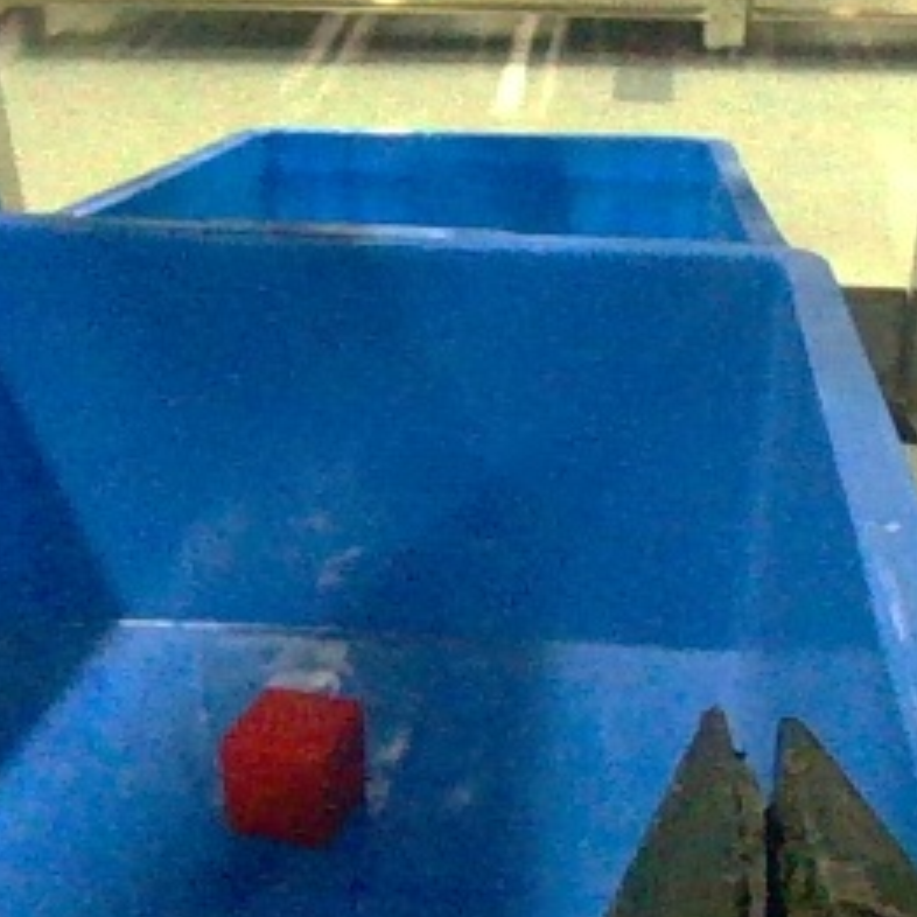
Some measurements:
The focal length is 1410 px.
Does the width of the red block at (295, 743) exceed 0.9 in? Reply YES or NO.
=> YES.
